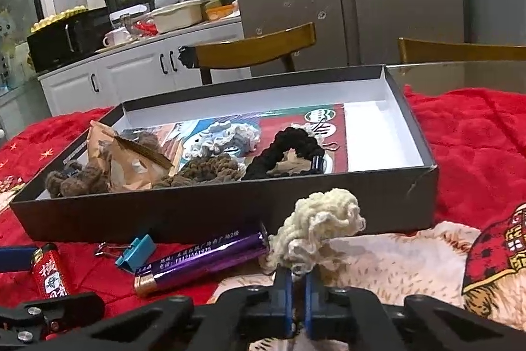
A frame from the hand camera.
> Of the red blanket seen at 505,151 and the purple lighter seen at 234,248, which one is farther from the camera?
Measured from the camera, the farther of the purple lighter seen at 234,248 and the red blanket seen at 505,151 is the red blanket.
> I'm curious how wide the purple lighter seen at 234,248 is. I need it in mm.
The physical width of the purple lighter seen at 234,248 comes out to 17 millimetres.
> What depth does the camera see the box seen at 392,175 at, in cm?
Looking through the camera, the box seen at 392,175 is about 17 centimetres away.
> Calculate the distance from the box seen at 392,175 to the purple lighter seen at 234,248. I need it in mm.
The box seen at 392,175 and the purple lighter seen at 234,248 sit about 90 millimetres from each other.
